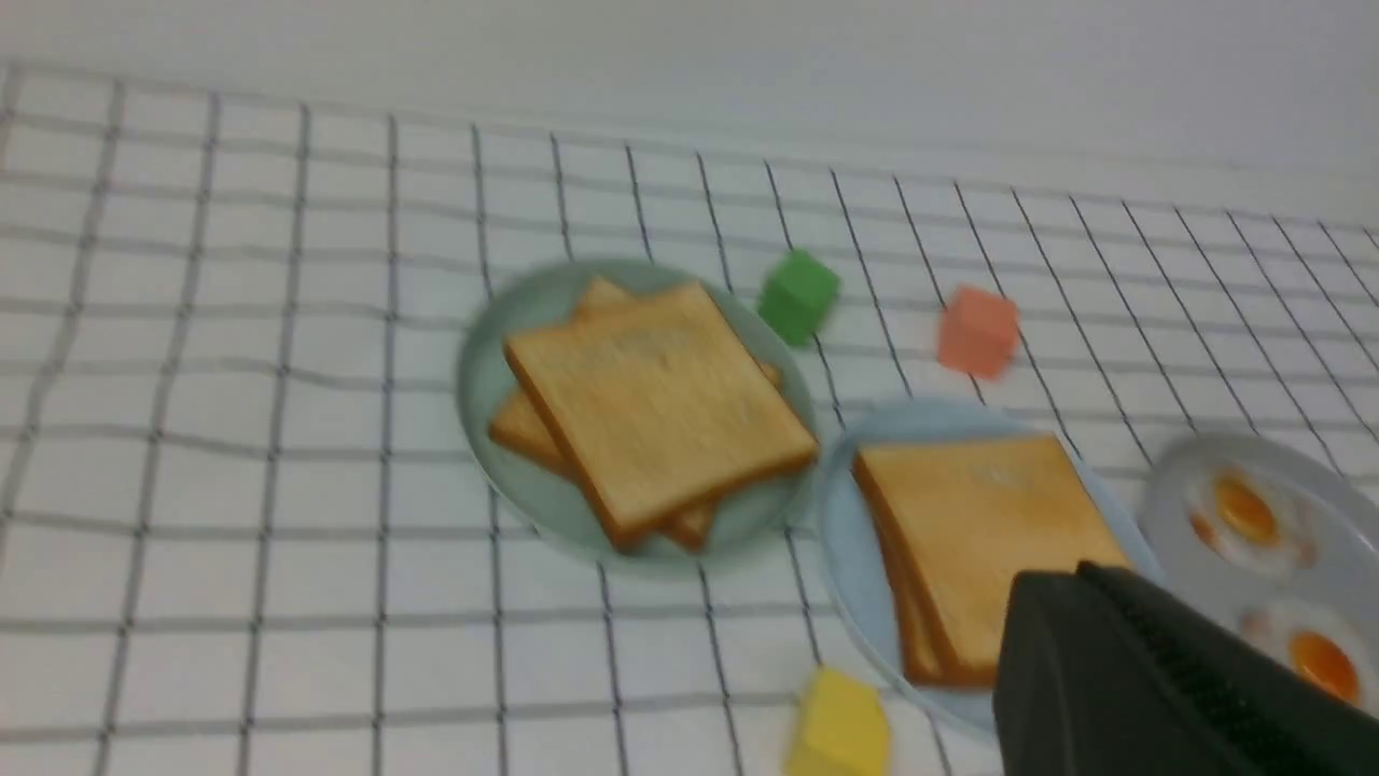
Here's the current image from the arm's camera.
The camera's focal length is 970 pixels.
> Which is closer to where the photo was taken from, the toast slice near column 672, row 424 or the pink block?
The toast slice
> 8.6cm wide hole, the pink block pass or not
(yes/no)
Yes
> What is the distance between the fried egg near column 1242, row 510 and the pink block near column 978, row 330, measured point to point? I need it in centimetres.
19cm
